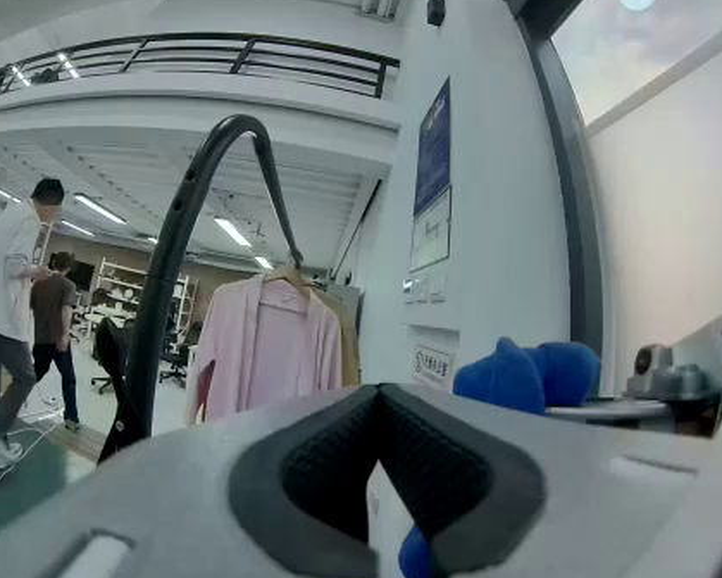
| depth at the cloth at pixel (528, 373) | 0.10 m |
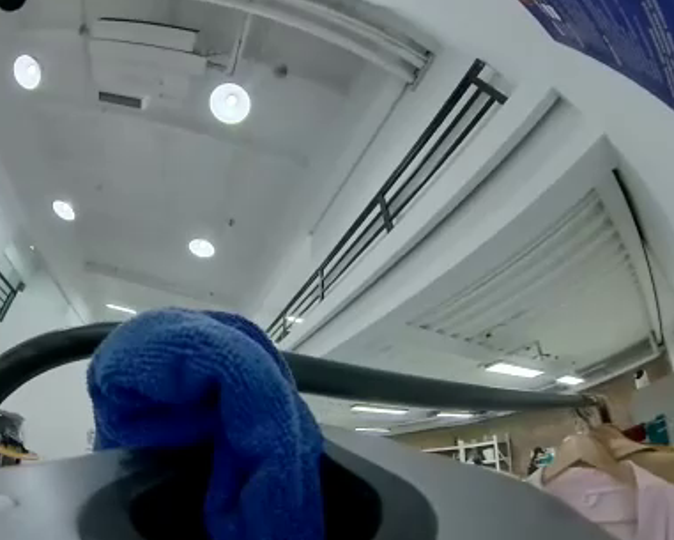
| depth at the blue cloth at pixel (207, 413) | 0.06 m |
